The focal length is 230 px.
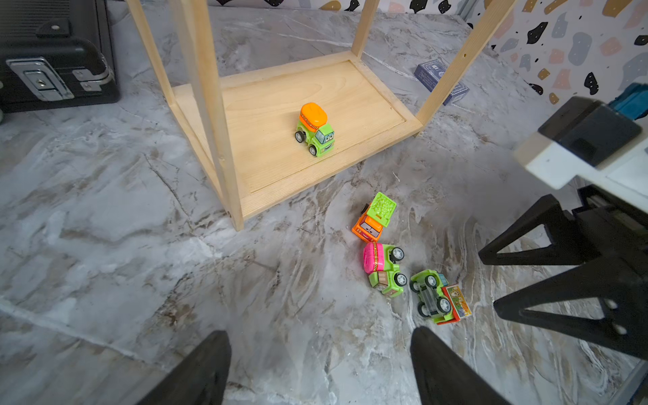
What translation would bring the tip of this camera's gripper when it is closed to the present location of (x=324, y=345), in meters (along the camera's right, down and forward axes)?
(0.004, 0.064, 0.111)

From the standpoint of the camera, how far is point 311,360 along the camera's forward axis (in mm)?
199

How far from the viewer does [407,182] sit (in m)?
0.316

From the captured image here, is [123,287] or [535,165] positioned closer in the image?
[535,165]

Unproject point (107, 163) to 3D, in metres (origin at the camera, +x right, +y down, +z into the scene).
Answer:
(-0.220, -0.046, 0.235)

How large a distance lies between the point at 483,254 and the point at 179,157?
1.129 ft

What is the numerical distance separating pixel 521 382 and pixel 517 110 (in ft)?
1.563

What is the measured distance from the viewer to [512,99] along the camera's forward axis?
0.485m

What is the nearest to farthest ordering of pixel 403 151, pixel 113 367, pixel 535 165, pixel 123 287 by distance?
1. pixel 535 165
2. pixel 113 367
3. pixel 123 287
4. pixel 403 151

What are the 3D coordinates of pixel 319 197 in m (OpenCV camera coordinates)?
(-0.001, -0.014, 0.274)

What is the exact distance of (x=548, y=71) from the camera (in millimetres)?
546

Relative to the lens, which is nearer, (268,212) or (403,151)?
(268,212)

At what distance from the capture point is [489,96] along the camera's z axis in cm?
46.9

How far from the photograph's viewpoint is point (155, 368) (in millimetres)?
174

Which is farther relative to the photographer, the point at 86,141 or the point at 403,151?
the point at 403,151

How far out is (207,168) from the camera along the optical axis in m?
0.237

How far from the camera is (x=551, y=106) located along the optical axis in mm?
558

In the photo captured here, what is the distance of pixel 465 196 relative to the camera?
1.075 feet

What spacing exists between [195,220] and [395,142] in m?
0.266

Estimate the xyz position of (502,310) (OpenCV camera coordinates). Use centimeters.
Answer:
(14.6, 7.5, 18.2)

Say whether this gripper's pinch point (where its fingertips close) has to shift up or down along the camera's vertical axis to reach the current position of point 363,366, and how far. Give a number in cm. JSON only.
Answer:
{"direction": "down", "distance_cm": 8.1}

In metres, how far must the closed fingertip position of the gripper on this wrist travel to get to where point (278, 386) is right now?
0.128

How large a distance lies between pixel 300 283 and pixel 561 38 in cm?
76.8

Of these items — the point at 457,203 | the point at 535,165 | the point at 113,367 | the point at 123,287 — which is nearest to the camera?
the point at 535,165

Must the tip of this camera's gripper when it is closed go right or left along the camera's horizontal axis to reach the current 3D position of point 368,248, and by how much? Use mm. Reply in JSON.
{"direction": "right", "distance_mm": 50}

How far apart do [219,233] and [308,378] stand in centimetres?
14.8

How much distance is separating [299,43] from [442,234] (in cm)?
38.1
